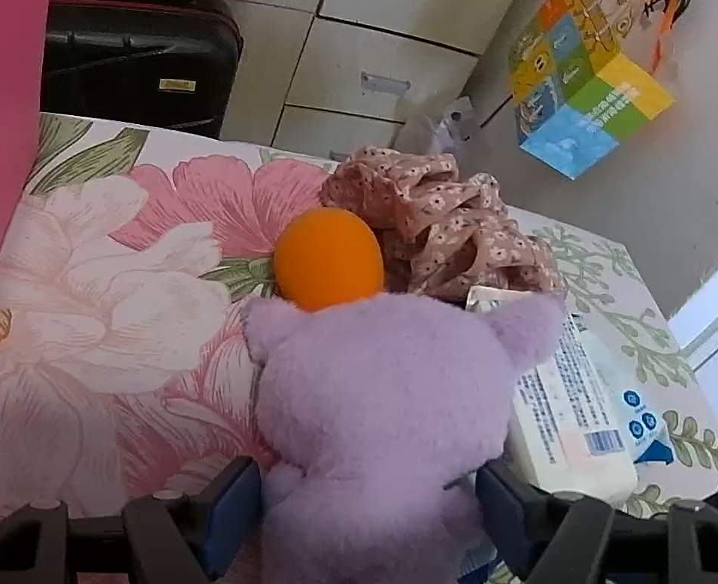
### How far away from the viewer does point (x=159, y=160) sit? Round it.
24 cm

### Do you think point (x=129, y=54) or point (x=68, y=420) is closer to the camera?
point (x=68, y=420)

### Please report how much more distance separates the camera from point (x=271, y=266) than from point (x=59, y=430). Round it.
8 cm

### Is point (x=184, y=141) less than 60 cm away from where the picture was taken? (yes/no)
yes

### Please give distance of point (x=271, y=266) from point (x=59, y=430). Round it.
11 cm

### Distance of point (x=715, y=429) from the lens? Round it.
28 cm

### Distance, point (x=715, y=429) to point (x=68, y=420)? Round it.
33 cm

